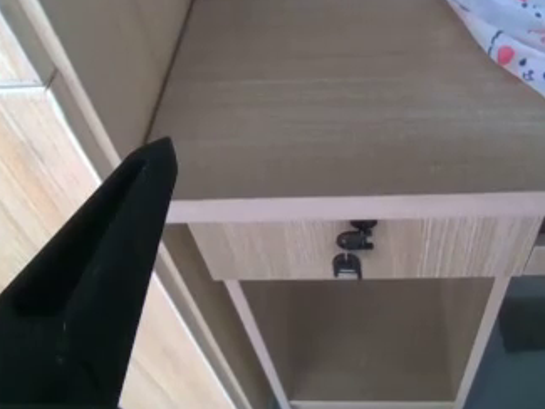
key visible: yes
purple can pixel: not found
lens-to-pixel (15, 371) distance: 8 centimetres
